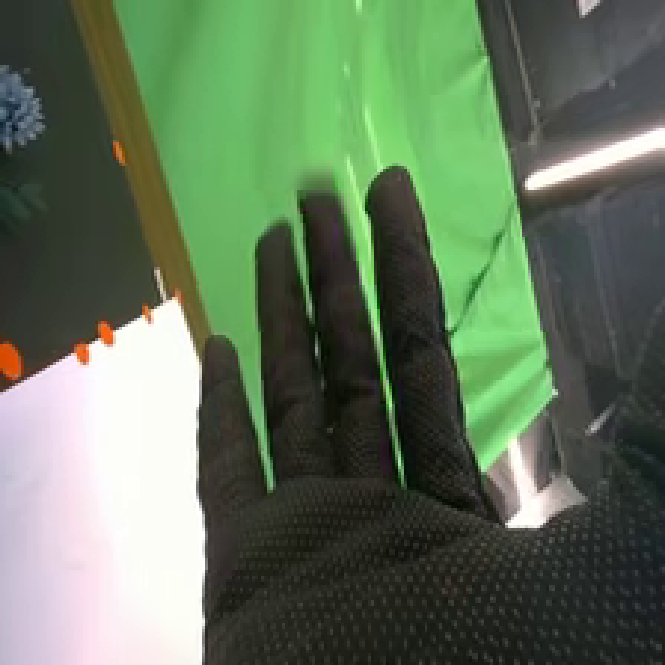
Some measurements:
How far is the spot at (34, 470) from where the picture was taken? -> 188 millimeters
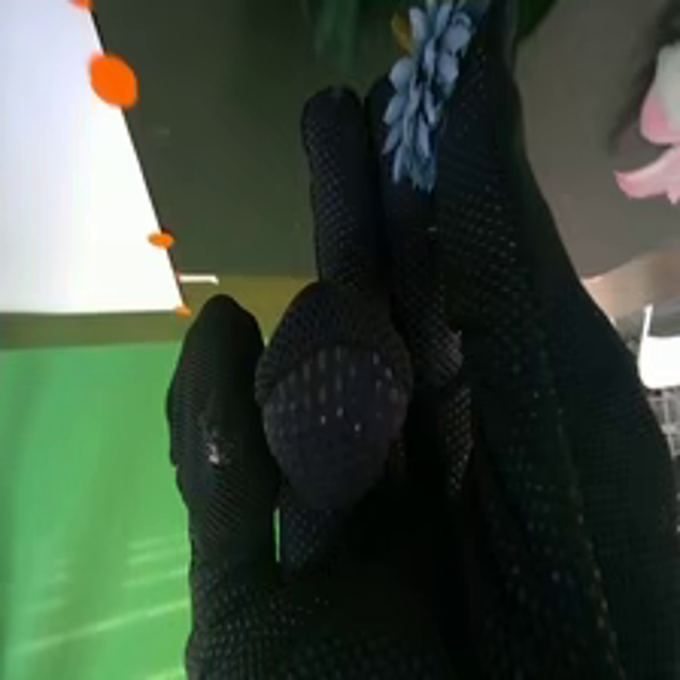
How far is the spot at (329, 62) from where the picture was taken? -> 124 millimeters
